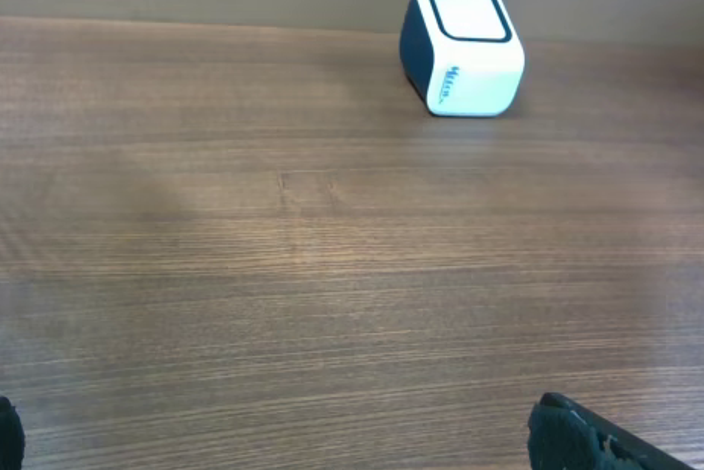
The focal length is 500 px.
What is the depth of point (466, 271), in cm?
32.2
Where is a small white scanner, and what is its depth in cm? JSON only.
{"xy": [461, 50], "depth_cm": 43.0}
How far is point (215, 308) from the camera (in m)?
0.28
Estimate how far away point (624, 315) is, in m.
0.31
